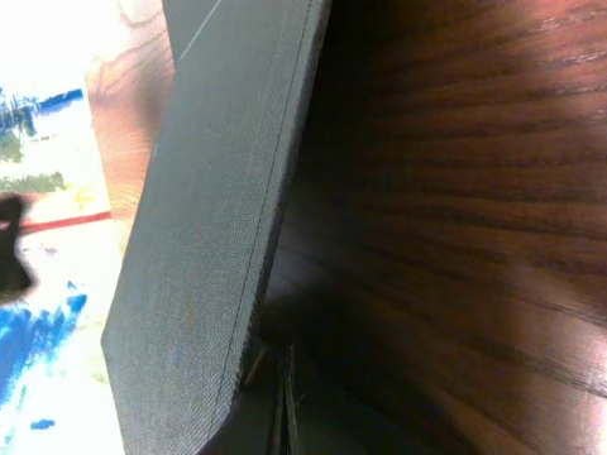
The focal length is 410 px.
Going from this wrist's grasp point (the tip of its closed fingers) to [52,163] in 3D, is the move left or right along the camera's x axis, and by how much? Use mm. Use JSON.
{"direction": "left", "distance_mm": 630}

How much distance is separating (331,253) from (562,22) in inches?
3.80

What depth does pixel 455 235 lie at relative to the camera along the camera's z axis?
103mm

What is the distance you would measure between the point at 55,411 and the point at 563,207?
137.8 centimetres

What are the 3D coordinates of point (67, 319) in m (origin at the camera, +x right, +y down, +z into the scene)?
(-0.649, 0.252, 1.085)

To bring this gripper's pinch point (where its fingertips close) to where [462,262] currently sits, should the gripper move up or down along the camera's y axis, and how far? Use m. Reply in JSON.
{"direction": "up", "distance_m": 0.026}

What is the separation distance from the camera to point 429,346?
0.12 metres

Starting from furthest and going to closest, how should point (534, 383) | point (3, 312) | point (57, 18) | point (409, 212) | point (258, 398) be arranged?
point (3, 312)
point (57, 18)
point (409, 212)
point (534, 383)
point (258, 398)

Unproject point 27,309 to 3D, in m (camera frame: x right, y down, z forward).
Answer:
(-0.730, 0.216, 1.035)

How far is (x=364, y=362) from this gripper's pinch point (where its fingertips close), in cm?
6.1

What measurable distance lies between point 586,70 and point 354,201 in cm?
7.2

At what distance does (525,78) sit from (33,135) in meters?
1.15

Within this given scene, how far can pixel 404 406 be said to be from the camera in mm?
134

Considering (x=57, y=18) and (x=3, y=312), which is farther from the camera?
(x=3, y=312)

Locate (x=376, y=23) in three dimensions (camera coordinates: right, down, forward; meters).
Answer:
(0.019, -0.054, 0.110)

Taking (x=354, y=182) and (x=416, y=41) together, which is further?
(x=354, y=182)

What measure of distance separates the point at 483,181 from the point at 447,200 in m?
0.01

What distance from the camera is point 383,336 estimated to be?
0.447ft

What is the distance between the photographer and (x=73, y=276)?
1075mm

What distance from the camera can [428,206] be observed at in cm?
10.8

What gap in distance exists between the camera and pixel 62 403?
43.91 inches

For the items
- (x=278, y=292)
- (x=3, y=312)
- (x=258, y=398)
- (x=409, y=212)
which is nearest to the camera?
(x=258, y=398)

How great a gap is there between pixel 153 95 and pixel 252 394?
316 millimetres

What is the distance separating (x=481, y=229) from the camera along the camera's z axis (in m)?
0.10

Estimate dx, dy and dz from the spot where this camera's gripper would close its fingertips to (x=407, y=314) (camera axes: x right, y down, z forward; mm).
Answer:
(37, -9, 29)

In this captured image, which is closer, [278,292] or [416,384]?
[416,384]

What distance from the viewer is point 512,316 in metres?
0.10
